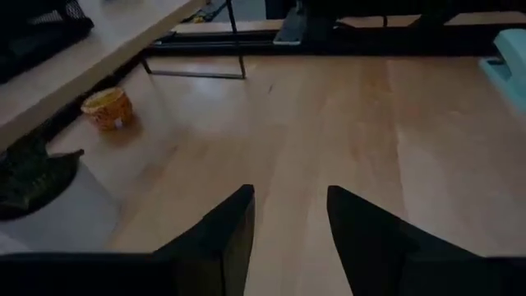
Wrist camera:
Prompt: How far are the fingers' ends from the small yellow cup? Roughly is fine. Spell it out.
Response: thirty-seven centimetres

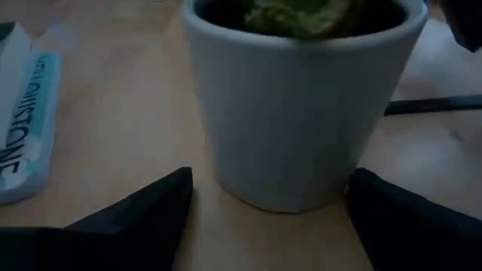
Prompt: How far are the fingers' ends from the pot located at 302,113? Roughly is fine. Spell it out.
Response: five centimetres

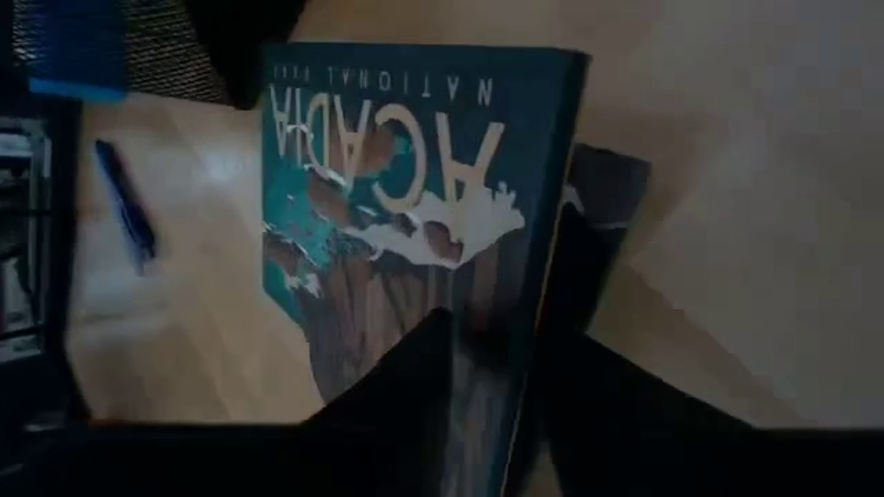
Prompt: How far are the fingers' ends from the book titled ACADIA located at 401,207? Roughly is fine. Spell it out.
Response: four centimetres

